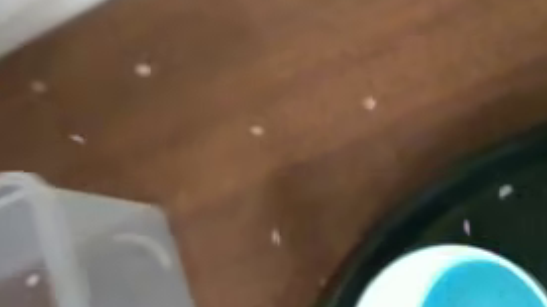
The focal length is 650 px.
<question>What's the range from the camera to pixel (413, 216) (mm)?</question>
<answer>Pixel (413, 216) sits about 300 millimetres away.</answer>
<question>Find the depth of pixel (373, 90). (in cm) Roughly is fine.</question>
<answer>That's 34 centimetres.</answer>
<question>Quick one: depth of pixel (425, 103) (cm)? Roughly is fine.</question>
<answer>About 32 centimetres from the camera.</answer>
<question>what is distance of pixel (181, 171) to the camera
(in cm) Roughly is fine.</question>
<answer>The depth is 39 centimetres.</answer>
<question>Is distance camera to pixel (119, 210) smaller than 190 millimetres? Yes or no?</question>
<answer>No</answer>
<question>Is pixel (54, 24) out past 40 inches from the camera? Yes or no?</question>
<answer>No</answer>
